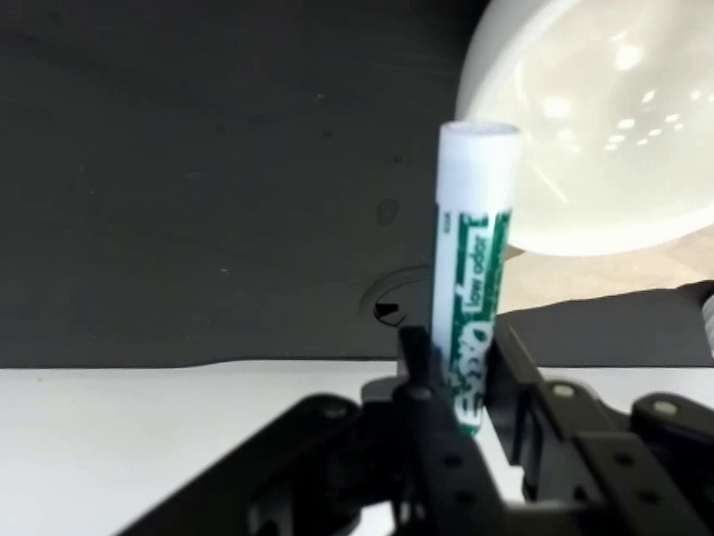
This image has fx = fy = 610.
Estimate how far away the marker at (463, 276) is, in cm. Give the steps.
Real span ≈ 1.5 cm
Opposite edges: (433, 273), (500, 281)
Span in pixels = √((500 − 433)² + (281 − 273)²) = 67 px
Distance from the camera = focal length × real span ÷ span in pixels = 610 × 1.5 ÷ 67 = 13.7 cm
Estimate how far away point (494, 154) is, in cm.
12.7
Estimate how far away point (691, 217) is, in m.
0.23
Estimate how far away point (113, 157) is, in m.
0.25
